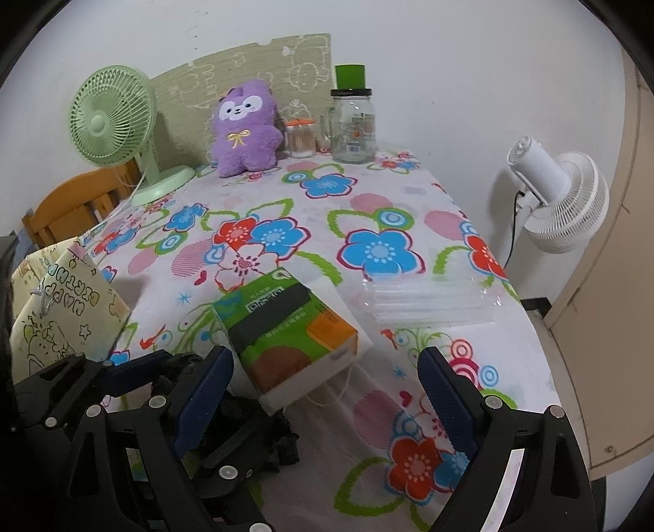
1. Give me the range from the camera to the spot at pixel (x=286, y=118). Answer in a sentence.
The camera is separated from the spot at pixel (x=286, y=118) by 19.7 inches.
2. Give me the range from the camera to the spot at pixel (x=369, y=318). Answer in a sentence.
The camera is separated from the spot at pixel (x=369, y=318) by 7.0 inches.
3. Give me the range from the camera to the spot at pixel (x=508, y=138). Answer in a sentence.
The camera is separated from the spot at pixel (x=508, y=138) by 18.8 inches.
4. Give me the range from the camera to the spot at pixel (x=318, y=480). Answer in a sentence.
The camera is separated from the spot at pixel (x=318, y=480) by 3.8 inches.
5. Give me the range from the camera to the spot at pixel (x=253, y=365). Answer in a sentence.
The camera is separated from the spot at pixel (x=253, y=365) by 4.0 inches.
